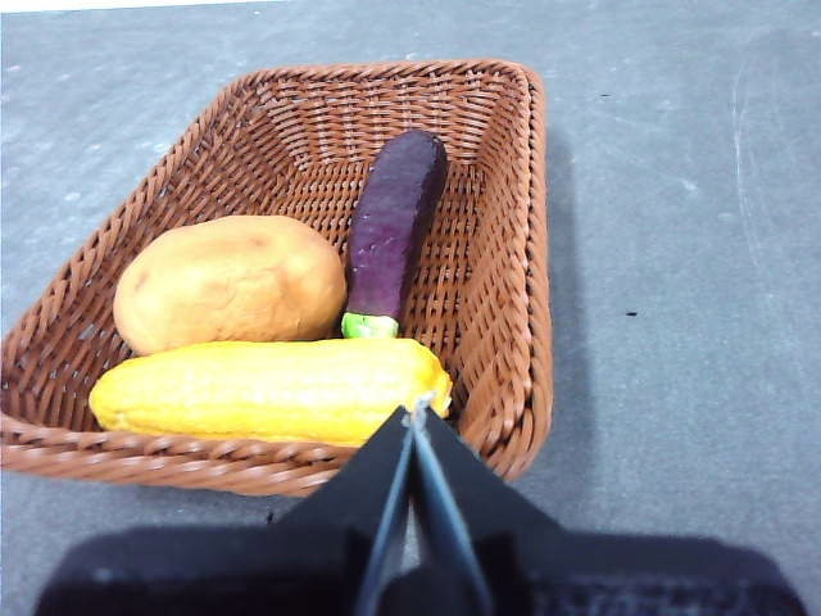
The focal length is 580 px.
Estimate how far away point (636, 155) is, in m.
0.382
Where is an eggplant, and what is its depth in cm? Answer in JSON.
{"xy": [403, 189], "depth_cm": 29.3}
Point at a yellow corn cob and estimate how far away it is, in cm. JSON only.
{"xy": [326, 390], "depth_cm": 19.9}
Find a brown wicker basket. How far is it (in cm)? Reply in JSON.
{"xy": [284, 144], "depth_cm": 38.2}
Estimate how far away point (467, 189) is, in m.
0.358
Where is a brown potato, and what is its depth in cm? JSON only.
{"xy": [258, 279], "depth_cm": 22.4}
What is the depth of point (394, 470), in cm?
9.9
